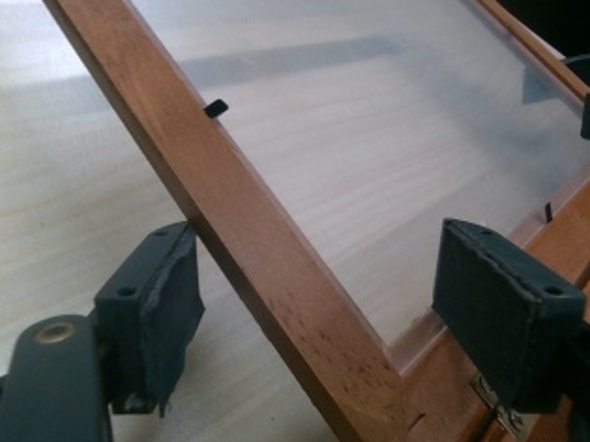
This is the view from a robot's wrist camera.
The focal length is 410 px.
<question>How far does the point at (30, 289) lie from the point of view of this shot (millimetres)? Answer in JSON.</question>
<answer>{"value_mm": 117}</answer>
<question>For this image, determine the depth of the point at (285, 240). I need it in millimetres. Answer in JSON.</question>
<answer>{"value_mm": 89}</answer>
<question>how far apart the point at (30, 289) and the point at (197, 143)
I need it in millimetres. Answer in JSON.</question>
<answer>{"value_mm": 72}</answer>
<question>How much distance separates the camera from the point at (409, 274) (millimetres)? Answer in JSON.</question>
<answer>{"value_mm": 178}</answer>
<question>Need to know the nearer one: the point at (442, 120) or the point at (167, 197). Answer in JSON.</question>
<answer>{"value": "point at (167, 197)"}</answer>
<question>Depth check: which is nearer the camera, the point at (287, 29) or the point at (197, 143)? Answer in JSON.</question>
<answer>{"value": "point at (197, 143)"}</answer>
